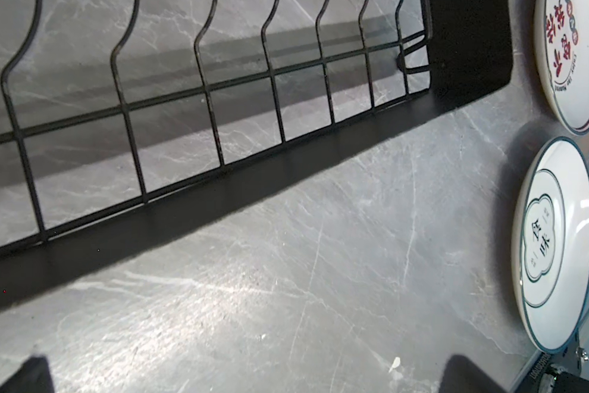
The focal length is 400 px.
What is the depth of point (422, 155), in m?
0.302
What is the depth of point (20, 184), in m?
0.149
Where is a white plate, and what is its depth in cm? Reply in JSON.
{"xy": [551, 243], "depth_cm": 43.1}
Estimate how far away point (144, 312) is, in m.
0.178
